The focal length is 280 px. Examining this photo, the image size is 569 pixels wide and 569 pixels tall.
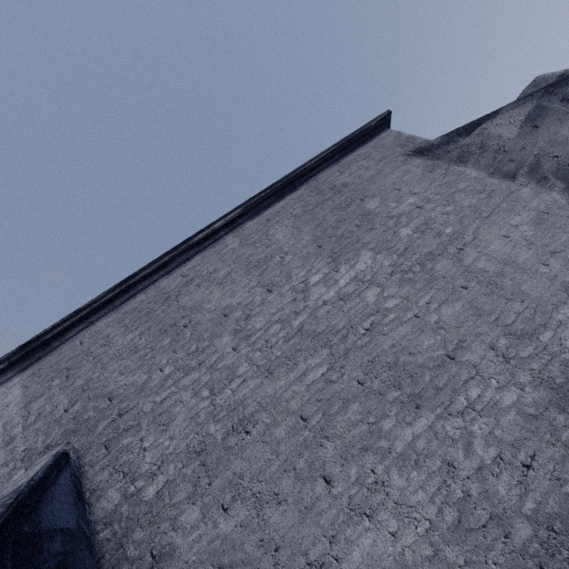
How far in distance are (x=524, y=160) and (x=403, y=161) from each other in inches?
64.4

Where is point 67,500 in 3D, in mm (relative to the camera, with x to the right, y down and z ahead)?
(-1941, 1934, 2541)

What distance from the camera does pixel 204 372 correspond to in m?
3.26

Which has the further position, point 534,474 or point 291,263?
point 291,263

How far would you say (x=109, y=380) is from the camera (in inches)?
137

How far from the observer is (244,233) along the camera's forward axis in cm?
462

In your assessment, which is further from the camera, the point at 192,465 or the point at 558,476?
the point at 192,465

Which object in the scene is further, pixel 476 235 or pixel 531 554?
pixel 476 235

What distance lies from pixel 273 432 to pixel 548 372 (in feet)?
8.30

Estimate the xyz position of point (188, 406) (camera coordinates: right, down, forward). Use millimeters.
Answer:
(-1025, 1311, 3051)

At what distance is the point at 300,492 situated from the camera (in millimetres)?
2389

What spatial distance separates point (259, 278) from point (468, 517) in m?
3.09

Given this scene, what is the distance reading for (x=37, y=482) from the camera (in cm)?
240

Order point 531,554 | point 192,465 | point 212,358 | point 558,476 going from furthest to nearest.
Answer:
point 212,358 → point 192,465 → point 558,476 → point 531,554

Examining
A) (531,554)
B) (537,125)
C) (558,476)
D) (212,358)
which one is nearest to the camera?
(531,554)

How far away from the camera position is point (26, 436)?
3.26 metres

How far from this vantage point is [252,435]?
274 centimetres

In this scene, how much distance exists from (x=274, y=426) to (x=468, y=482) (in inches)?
64.1

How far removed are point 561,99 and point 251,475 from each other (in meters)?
5.79

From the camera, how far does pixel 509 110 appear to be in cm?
404

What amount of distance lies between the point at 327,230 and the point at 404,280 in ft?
4.47

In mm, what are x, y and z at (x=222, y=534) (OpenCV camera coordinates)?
(-506, 2048, 2328)

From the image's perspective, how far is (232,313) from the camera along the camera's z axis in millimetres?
3686
